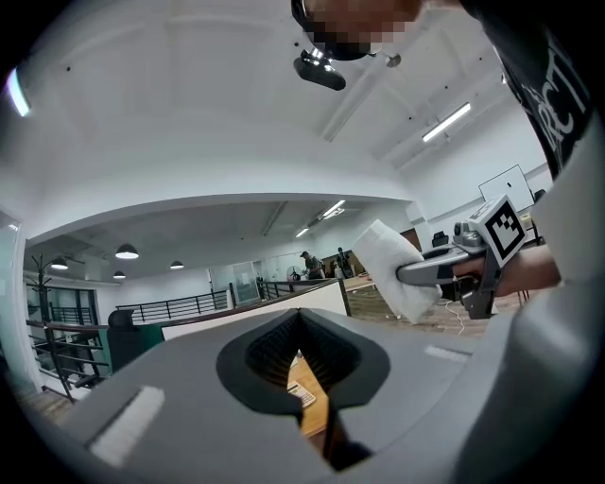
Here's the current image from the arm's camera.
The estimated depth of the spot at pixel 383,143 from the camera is 283.2 centimeters.
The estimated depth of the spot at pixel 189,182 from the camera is 120.1 centimeters.
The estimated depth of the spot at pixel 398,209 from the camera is 398.1 centimeters.
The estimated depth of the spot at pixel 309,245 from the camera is 641.9 centimeters.
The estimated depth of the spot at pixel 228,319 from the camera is 103.3 centimeters.
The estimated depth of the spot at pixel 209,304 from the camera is 495.4 centimeters.
